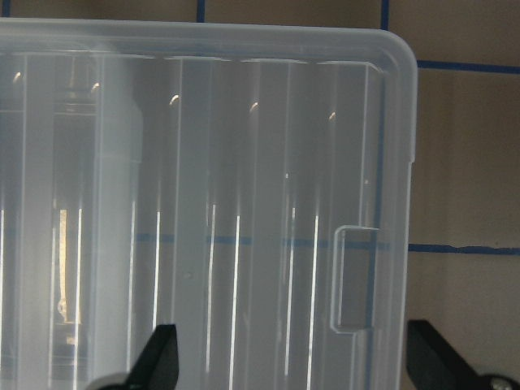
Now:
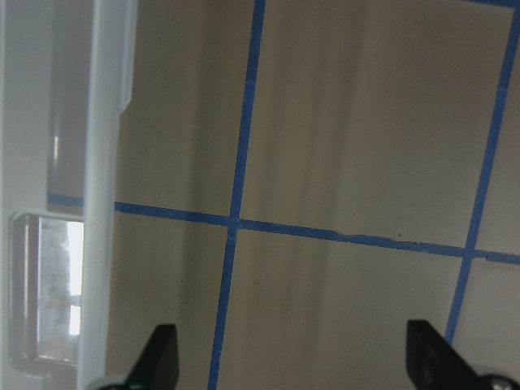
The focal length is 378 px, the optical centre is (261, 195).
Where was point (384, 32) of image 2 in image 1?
[467, 100]
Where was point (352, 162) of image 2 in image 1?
[455, 192]
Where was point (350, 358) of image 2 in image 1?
[471, 347]
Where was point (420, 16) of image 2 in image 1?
[490, 87]
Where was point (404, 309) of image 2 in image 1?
[507, 301]
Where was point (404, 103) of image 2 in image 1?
[487, 147]
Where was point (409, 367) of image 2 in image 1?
on the gripper
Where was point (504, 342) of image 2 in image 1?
out of view
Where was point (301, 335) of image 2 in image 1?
hidden
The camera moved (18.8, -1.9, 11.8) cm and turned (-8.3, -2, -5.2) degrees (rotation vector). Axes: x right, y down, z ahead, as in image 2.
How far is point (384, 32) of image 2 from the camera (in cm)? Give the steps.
Same point in image 1: (467, 100)
Lens distortion: small
With the camera's turn undone = (467, 100) rotated by (8.3, 2, 5.2) degrees = (505, 58)
Shift in x = 505 − 384 = 121 px
Pixels from centre = 505 − 261 = 244 px
Depth = (focal length × move right − pixels from centre × move ahead) / shift = (378 × 18.8 − 244 × 11.8) / 121 = (7106.4 − 2879.2) / 121 = 4227.2 / 121 = 34.9 cm
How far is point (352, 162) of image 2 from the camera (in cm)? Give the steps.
Same point in image 1: (455, 192)
Lens distortion: small
With the camera's turn undone = (455, 192) rotated by (8.3, 2, 5.2) degrees = (476, 155)
Shift in x = 476 − 352 = 124 px
Pixels from centre = 476 − 261 = 215 px
Depth = (focal length × move right − pixels from centre × move ahead) / shift = (378 × 18.8 − 215 × 11.8) / 124 = (7106.4 − 2537) / 124 = 4569.4 / 124 = 36.8 cm
